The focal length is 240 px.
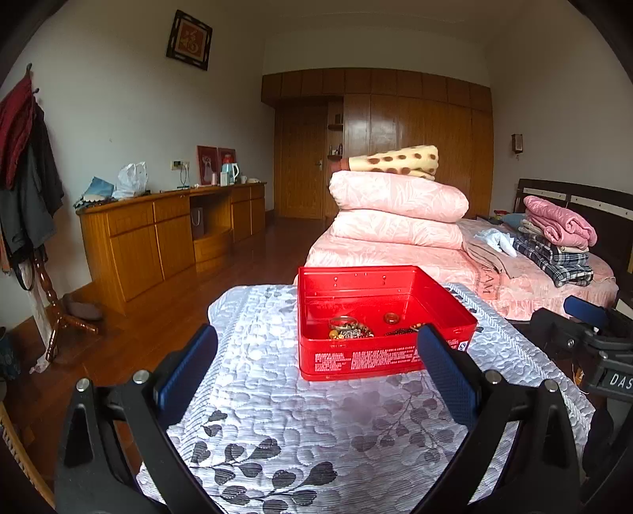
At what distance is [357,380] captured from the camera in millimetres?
281

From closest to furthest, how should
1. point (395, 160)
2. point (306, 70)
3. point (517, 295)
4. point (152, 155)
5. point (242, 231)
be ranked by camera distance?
point (517, 295), point (395, 160), point (152, 155), point (242, 231), point (306, 70)

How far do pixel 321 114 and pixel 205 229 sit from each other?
2.849 meters

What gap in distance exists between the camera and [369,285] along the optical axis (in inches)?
19.49

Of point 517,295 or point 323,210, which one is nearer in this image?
point 517,295

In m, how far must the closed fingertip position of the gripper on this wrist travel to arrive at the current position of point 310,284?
0.350

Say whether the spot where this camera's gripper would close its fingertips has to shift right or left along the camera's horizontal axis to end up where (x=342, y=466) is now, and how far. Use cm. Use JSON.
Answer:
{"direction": "right", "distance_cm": 2.3}

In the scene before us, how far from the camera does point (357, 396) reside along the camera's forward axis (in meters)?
0.256

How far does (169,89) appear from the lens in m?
1.583

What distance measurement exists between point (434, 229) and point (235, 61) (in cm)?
338.7

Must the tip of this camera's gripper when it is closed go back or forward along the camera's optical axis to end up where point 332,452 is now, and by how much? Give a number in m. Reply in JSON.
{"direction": "forward", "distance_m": 0.052}

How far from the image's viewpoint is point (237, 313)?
42.2 cm

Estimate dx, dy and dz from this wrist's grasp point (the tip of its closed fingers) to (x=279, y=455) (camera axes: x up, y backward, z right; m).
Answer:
(-0.153, -0.045, -0.037)

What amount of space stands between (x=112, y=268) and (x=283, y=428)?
1465 millimetres

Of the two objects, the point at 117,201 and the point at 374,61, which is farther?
the point at 374,61

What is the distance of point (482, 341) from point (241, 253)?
7.542 feet

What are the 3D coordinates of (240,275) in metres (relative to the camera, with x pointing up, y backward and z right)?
(-0.125, -1.872, -0.619)

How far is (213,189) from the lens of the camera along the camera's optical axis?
75.23 inches

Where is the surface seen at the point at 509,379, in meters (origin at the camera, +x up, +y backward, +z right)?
(-0.174, -0.238, 0.277)

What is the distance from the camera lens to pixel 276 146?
157.73 inches

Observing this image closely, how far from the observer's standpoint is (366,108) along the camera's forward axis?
9.947ft

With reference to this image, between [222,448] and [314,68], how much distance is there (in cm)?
425.4

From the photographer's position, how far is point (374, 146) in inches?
125.82

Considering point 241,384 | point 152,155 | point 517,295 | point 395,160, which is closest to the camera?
point 241,384

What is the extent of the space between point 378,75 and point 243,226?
2.982 metres

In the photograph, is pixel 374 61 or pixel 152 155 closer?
pixel 152 155

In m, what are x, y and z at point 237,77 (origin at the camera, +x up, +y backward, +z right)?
(2.547, -2.553, -1.130)
